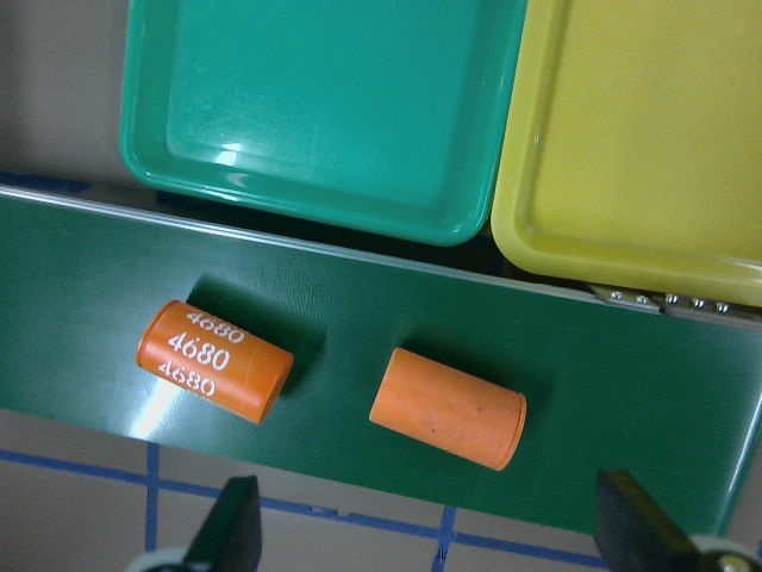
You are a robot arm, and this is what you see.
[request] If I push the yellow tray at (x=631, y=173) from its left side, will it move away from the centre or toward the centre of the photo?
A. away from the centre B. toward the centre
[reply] A
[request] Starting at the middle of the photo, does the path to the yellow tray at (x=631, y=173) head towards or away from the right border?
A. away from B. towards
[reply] B
